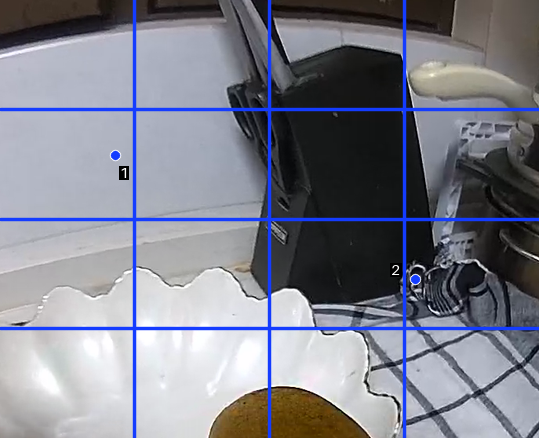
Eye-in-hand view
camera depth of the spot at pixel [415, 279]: 0.45 m
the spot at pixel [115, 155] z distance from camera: 0.44 m
